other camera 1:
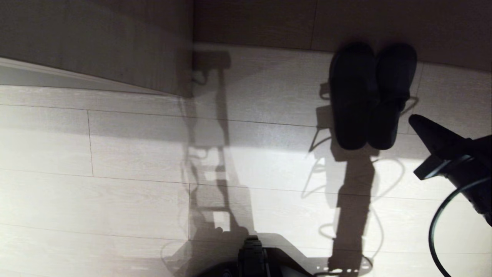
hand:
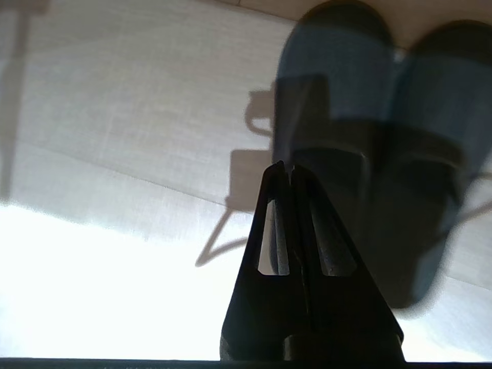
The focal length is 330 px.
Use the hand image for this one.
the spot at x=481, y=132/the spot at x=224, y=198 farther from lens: spot at x=224, y=198
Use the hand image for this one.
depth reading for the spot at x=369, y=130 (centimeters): 28.0
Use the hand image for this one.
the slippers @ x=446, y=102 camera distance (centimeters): 26.4
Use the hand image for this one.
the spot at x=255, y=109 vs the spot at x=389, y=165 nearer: spot at x=389, y=165
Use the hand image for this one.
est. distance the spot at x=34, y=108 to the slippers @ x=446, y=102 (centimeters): 41.1
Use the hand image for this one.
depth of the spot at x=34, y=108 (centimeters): 37.3
